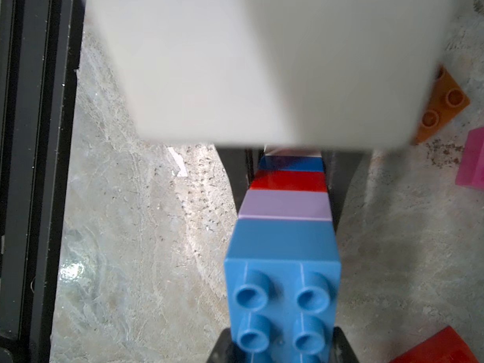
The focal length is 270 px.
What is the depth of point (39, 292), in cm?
20.6
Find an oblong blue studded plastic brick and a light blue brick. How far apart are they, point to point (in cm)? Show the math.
Oblong blue studded plastic brick: pixel (308, 336), depth ≈ 8.2 cm
Light blue brick: pixel (282, 266), depth ≈ 7.5 cm
Gap in the image plane ≈ 2.4 cm
Depth gap = 8.2 − 7.5 = 0.7 cm
Total distance = √(gap in the image plane² + depth gap²) = √(2.4² + 0.7²) = 2.5 cm
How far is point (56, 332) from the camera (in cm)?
20.9
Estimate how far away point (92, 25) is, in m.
0.19
